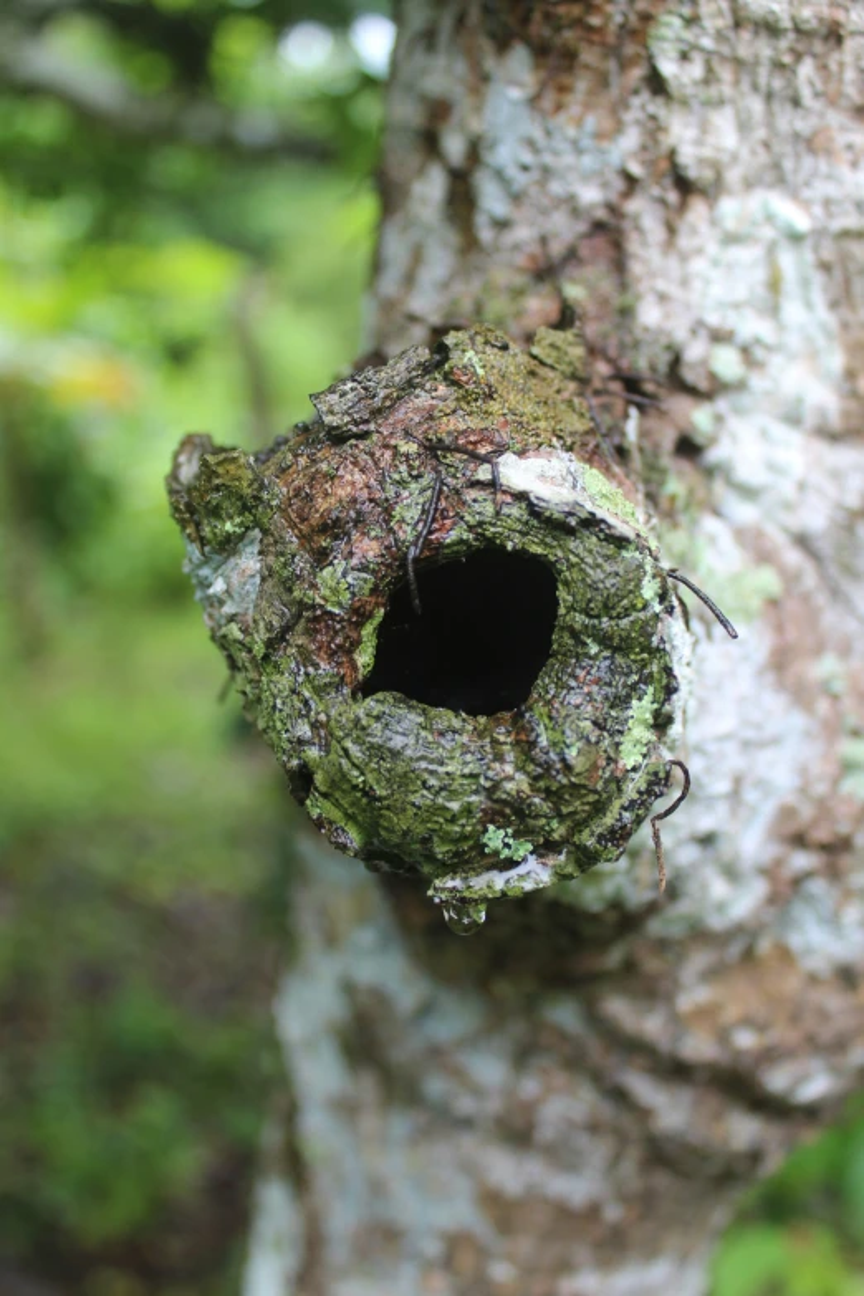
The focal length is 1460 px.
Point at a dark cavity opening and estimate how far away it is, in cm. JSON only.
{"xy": [469, 634], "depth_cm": 28.5}
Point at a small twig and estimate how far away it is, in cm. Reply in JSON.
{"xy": [422, 540], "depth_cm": 24.6}
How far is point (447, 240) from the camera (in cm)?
32.5
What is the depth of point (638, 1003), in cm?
32.8
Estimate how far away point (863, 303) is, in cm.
31.3
